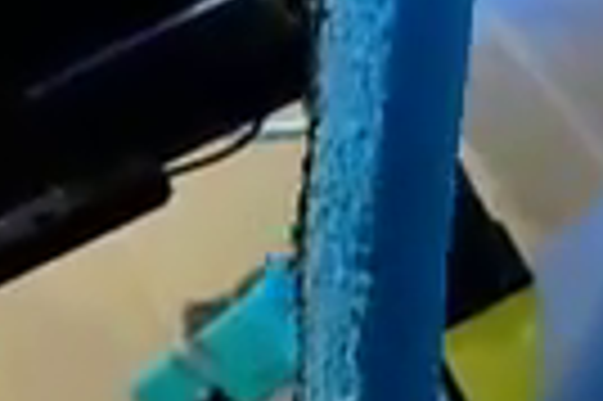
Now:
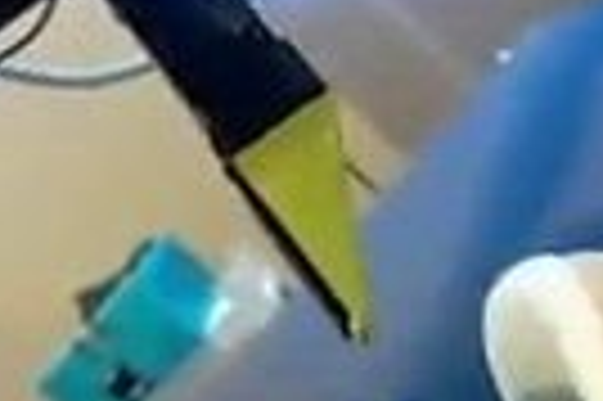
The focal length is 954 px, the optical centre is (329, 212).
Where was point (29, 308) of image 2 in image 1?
[132, 313]
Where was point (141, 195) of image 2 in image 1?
[268, 227]
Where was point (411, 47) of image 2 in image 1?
[553, 116]
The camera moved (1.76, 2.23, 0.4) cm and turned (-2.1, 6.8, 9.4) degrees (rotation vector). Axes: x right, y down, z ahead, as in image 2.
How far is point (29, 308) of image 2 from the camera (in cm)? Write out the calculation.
Same point in image 1: (132, 313)
Lens distortion: too large to triangulate
Depth by eye ~ 239.9 cm
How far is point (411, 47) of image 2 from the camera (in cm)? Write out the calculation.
Same point in image 1: (553, 116)
Lens distortion: small
With the camera's turn undone = (553, 116) rotated by (2.1, -6.8, -9.4) degrees = (416, 57)
Parallax in y = 57 - 47 = 10 px
Pixels from centre = 57 - 212 = -155 px
Depth = (focal length * move down - pixels from centre * move ahead) / parallax = (954 * 2.23 - (-155) * 0.4) / 10 = (2127.42 - (-62)) / 10 = 2189.42 / 10 = 218.9 cm
